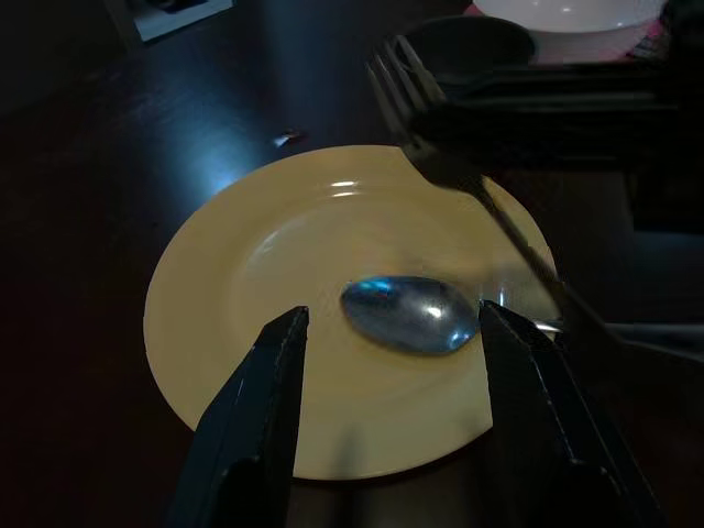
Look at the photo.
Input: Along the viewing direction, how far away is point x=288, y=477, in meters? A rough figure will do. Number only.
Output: 0.08
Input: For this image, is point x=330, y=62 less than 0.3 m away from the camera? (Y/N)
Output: N
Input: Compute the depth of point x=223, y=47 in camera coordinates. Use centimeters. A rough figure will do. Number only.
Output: 46
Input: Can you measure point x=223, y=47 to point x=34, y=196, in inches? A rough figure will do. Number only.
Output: 10
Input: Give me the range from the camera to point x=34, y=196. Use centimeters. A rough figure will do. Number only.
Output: 33
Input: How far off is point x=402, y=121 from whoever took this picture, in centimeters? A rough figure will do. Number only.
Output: 15
